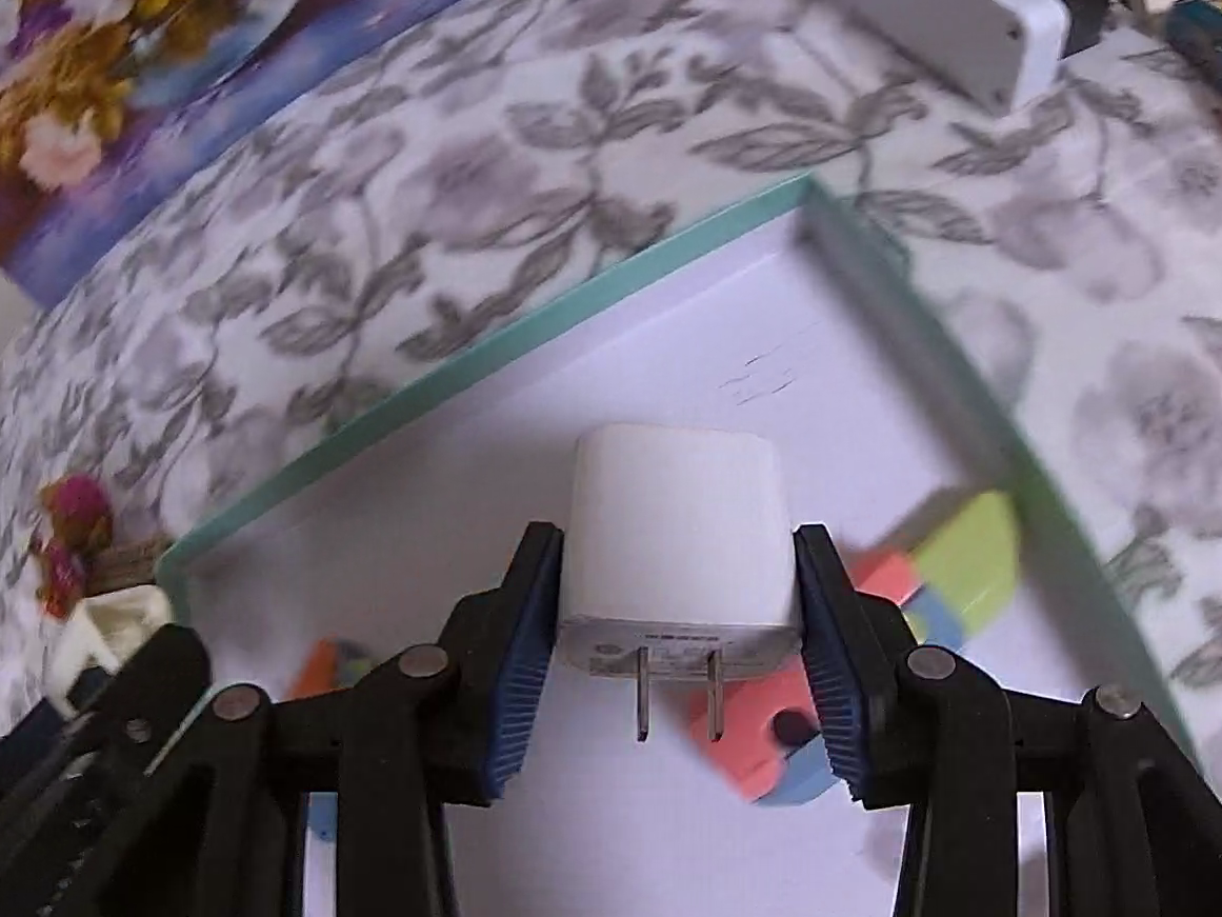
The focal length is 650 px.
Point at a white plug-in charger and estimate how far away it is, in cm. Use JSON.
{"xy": [677, 551], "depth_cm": 10.3}
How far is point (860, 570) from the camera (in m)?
0.156
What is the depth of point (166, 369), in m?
0.274
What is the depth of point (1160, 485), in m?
0.154
